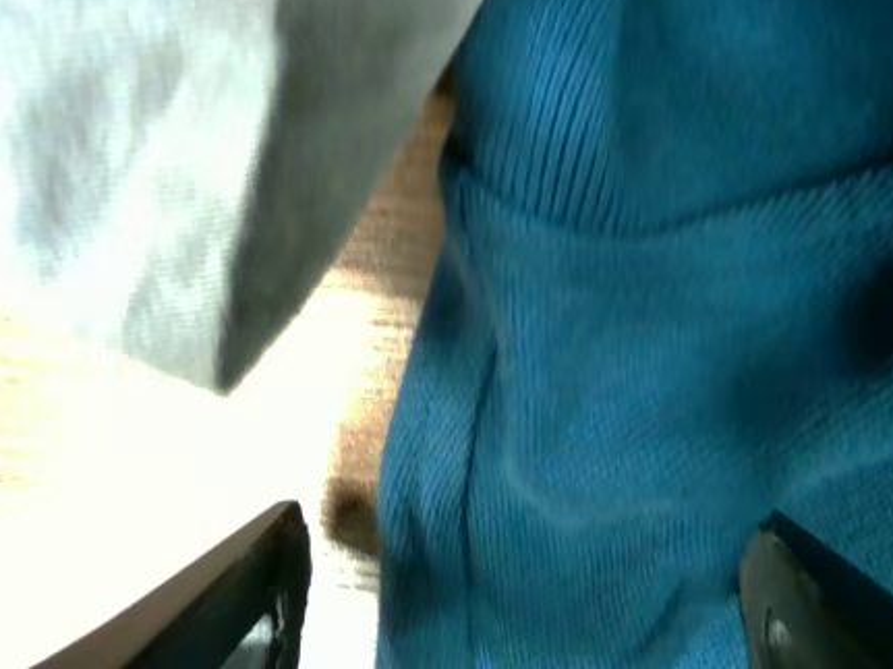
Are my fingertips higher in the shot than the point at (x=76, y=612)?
yes
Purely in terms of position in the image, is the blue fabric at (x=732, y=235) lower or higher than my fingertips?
higher
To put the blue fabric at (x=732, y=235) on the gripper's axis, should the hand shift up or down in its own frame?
up
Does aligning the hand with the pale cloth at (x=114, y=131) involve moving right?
no
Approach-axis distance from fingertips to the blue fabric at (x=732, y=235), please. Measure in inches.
0.4 in
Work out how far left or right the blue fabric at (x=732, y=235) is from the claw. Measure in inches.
right by 1.1 in
